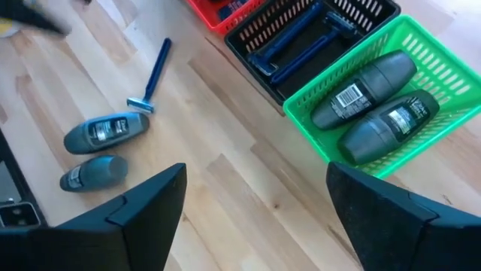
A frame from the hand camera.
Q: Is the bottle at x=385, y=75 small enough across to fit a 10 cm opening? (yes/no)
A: Yes
